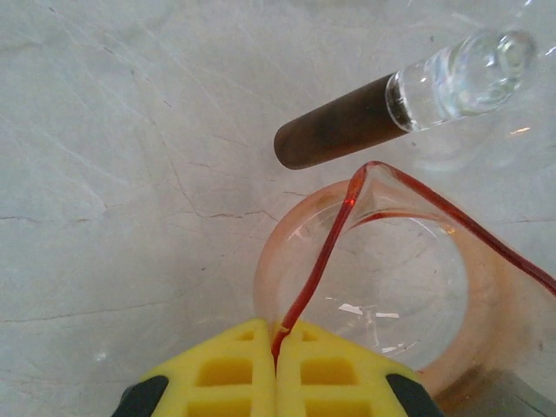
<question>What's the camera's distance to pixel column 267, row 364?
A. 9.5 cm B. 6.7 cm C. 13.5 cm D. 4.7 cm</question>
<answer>B.</answer>
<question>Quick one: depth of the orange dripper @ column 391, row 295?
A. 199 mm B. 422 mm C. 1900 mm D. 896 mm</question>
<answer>A.</answer>
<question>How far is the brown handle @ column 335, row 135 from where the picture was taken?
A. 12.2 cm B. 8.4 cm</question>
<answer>A.</answer>
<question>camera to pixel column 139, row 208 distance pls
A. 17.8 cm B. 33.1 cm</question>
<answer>A.</answer>
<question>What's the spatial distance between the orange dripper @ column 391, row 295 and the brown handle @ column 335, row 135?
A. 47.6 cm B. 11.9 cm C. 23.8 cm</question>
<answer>B.</answer>
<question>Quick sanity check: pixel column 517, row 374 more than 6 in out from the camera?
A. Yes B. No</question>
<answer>A.</answer>
